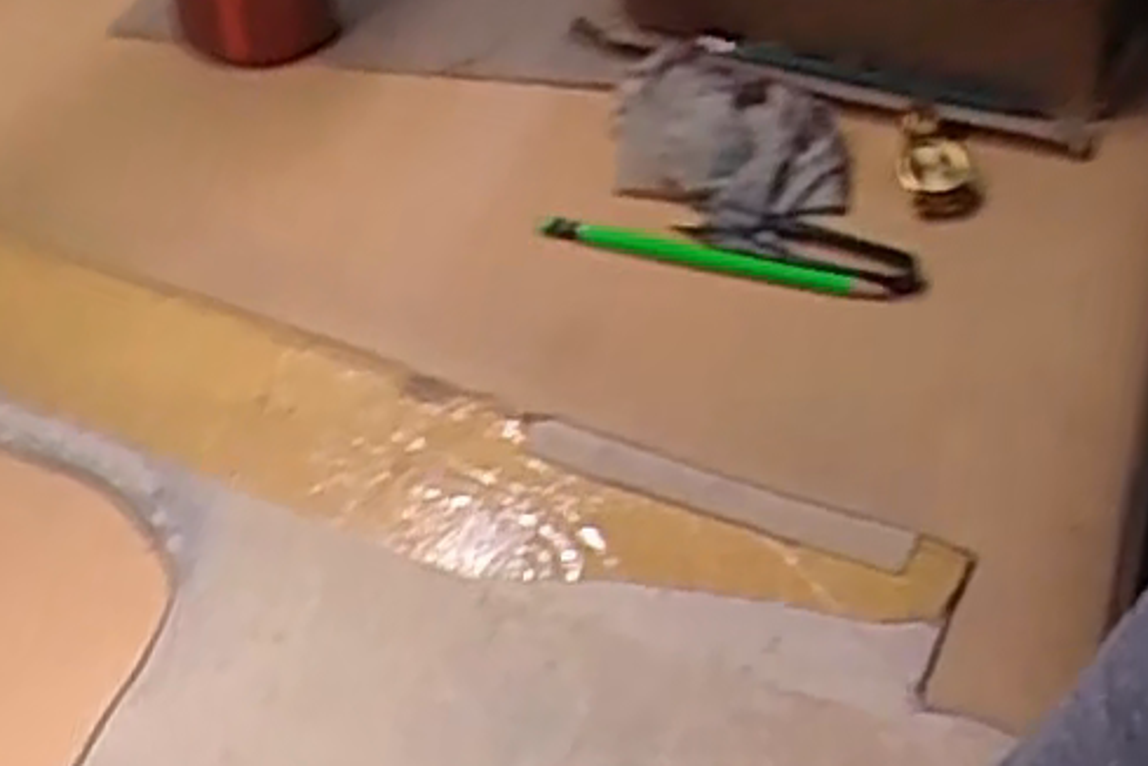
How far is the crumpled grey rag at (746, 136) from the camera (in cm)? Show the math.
Edge pixels: (615, 105), (848, 201)
Actual size ≈ 10.7 cm
Size in pixels = sqrt((848 - 615)^2 + (201 - 105)^2) = 252 px
Focal length ≈ 1490 px
Depth = focal length * actual size / size in pixels = 1490 * 10.7 / 252 = 63.3 cm
